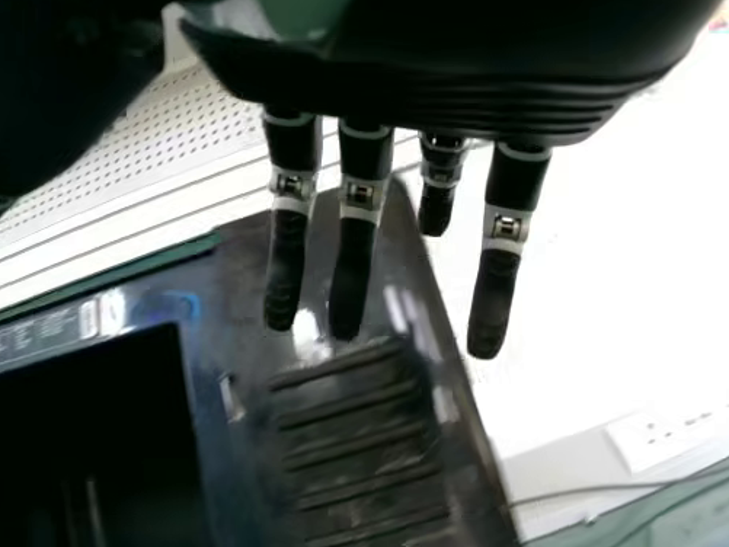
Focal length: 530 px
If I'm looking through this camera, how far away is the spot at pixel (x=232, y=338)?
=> In this image, the depth of the spot at pixel (x=232, y=338) is roughly 10.8 inches.
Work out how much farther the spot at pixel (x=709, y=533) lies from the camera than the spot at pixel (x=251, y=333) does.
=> Seen from the camera, the spot at pixel (x=709, y=533) lies further off than the spot at pixel (x=251, y=333) by about 8.9 inches.
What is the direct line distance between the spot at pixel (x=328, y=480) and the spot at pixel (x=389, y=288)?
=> Between the spot at pixel (x=328, y=480) and the spot at pixel (x=389, y=288), the distance is 3.9 inches.
